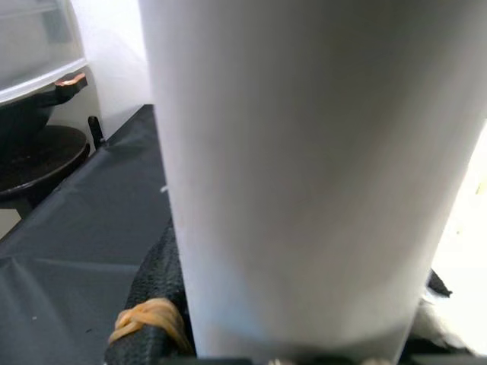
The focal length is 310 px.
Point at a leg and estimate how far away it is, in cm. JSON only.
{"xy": [305, 175], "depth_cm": 4.6}
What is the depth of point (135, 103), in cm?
69.9
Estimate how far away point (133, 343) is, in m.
0.06
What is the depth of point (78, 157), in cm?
54.9
